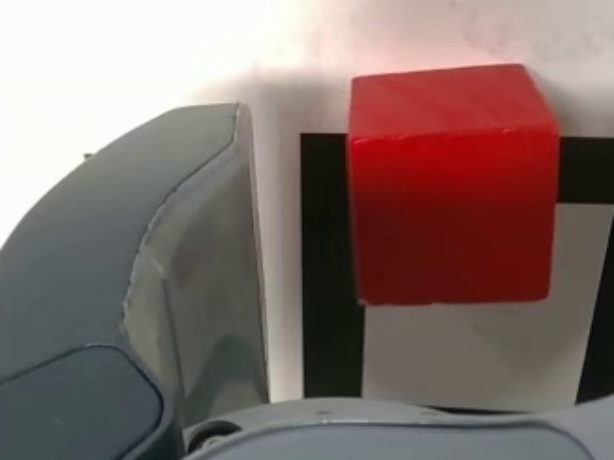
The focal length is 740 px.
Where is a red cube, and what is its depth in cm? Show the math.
Location: (455, 149)
Opposite edges: (351, 188), (555, 182)
Apparent span = sqrt((555 - 351)^2 + (188 - 182)^2) = 204 px
Actual span: about 3.9 cm
Depth = focal length * actual span / apparent span = 740 * 3.9 / 204 = 14.1 cm
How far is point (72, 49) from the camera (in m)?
0.187
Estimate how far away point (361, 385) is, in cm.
22.1
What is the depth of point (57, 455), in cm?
6.6
